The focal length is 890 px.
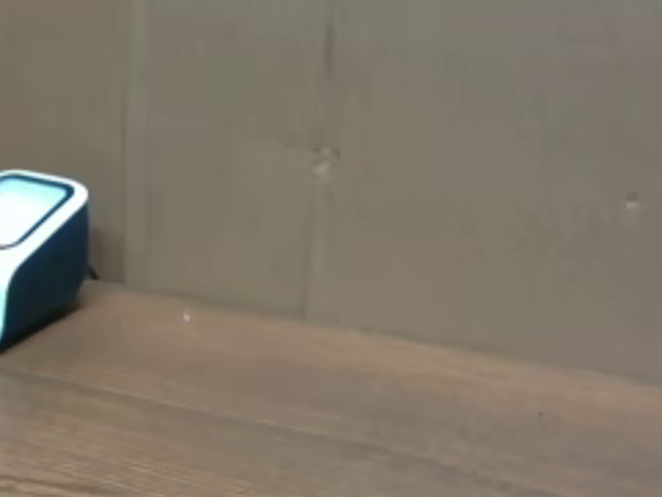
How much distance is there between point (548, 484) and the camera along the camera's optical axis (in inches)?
18.90

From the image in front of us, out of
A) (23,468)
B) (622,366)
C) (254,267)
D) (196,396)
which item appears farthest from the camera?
(254,267)

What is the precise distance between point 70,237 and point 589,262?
0.335m

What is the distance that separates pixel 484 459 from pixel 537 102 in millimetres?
223

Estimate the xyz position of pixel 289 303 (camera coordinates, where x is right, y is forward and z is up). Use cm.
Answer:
(-3.2, 65.9, -4.0)

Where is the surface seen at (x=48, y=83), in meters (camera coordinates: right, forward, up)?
(-0.213, 0.659, 0.126)

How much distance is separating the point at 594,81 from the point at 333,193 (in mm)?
171

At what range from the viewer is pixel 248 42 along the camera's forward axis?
24.14 inches

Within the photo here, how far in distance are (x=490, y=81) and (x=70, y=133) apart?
0.303m

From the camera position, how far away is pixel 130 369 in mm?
548

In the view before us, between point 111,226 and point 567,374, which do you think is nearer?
point 567,374

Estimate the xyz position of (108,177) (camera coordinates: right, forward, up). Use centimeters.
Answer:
(-16.9, 66.7, 5.5)

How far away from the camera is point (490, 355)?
627 millimetres

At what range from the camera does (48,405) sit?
1.624 ft

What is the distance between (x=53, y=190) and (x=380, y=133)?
8.83 inches

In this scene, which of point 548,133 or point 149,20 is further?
point 149,20

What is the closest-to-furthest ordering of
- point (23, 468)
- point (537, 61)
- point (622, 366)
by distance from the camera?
point (23, 468) → point (537, 61) → point (622, 366)

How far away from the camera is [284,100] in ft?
2.026

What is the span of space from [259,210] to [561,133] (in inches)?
7.93

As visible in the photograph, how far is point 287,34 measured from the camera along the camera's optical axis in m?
0.605

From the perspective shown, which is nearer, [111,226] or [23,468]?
[23,468]

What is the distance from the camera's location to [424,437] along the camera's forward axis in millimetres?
512

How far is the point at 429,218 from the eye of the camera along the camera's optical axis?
0.618 m
